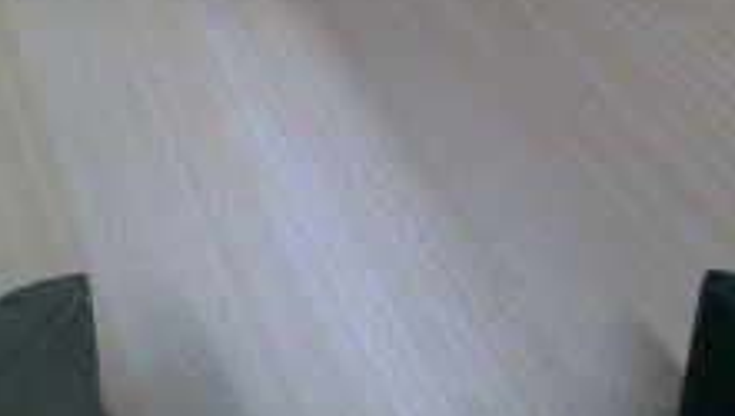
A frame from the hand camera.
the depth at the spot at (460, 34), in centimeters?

14.0cm

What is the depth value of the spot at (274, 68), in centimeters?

13.5cm

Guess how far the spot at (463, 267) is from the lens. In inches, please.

4.4in

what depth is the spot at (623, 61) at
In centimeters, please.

13.7cm

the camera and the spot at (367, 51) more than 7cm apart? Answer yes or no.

yes

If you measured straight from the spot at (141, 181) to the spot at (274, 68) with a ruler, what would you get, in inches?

1.3in

